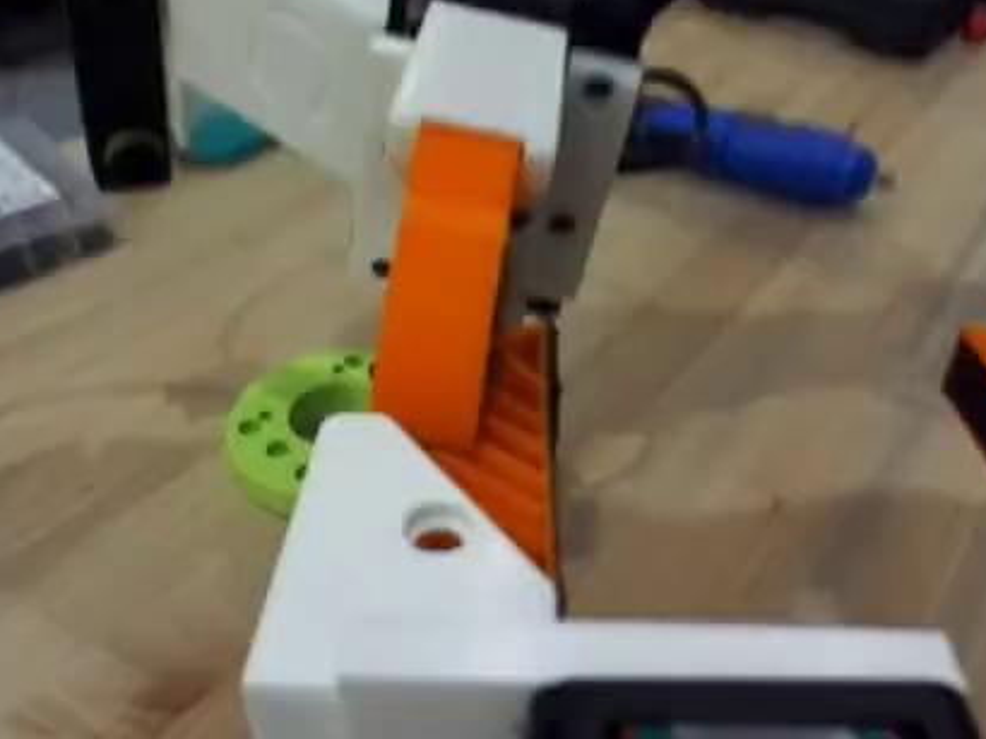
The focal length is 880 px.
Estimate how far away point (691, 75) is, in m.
0.74
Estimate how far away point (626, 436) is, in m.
0.40
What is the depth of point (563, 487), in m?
0.38
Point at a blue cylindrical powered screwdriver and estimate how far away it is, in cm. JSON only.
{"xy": [799, 162], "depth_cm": 55.6}
